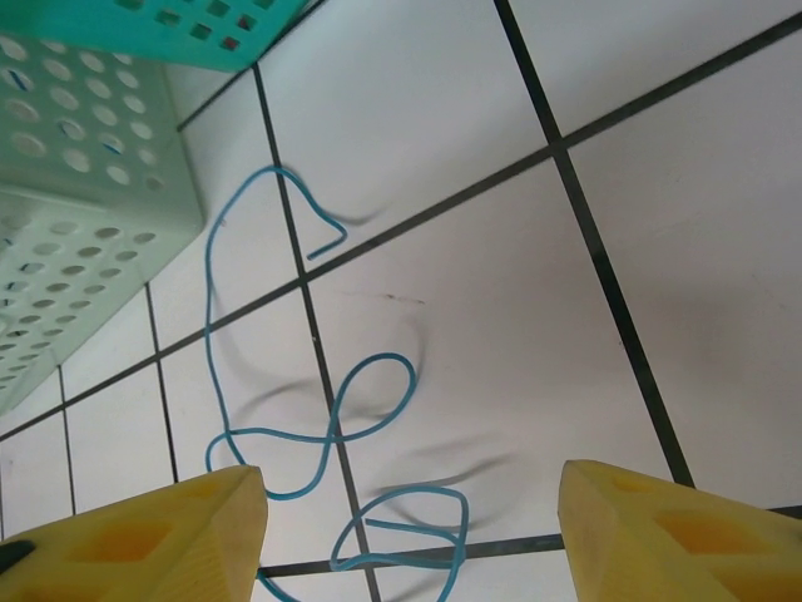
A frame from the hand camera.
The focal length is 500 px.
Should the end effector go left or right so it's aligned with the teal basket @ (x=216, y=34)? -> That's left.
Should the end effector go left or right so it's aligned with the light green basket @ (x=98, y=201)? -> That's left.
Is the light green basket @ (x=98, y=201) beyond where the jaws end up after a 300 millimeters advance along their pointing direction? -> no
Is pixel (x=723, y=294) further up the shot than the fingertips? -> Yes.
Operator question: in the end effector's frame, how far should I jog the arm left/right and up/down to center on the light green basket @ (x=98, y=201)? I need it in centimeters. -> You'd move 11.1 centimeters to the left and 2.8 centimeters up.
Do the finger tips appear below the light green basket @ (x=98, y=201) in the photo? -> Yes.
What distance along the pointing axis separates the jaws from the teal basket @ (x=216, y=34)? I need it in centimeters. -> 13.4 centimeters or so.
